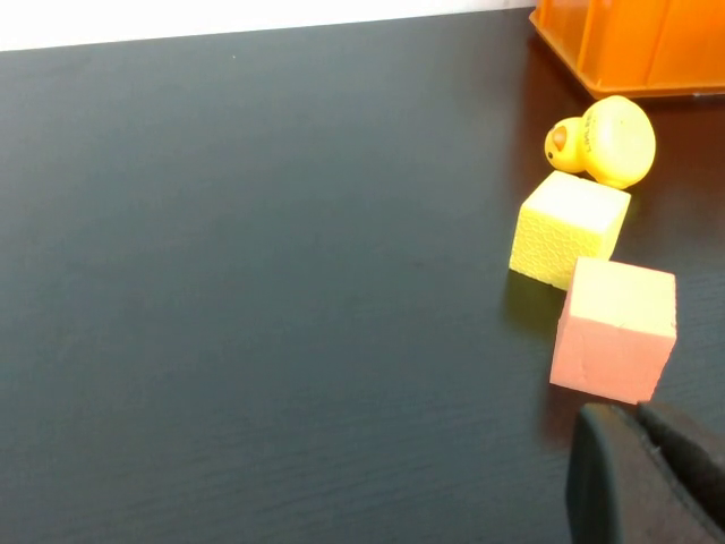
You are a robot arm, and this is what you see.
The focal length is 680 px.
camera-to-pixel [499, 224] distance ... 32 centimetres
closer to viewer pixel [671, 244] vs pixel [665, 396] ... pixel [665, 396]
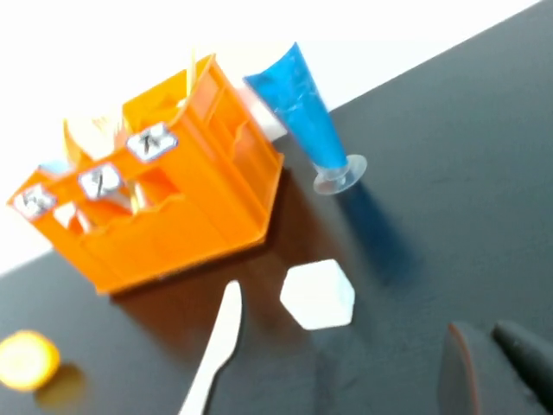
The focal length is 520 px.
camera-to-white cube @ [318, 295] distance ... 32 centimetres
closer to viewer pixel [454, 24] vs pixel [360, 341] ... pixel [360, 341]
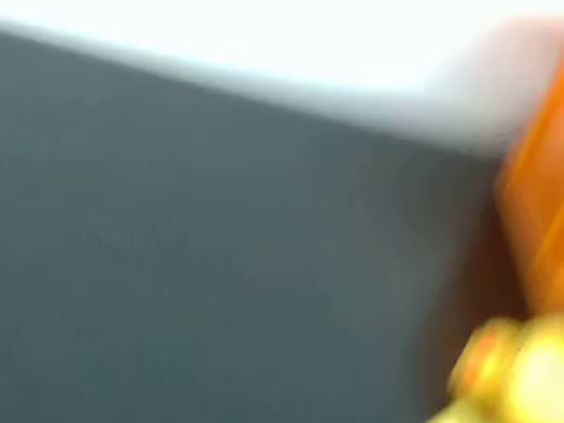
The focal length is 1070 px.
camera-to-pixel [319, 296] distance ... 45 centimetres
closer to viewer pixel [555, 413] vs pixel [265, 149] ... pixel [555, 413]
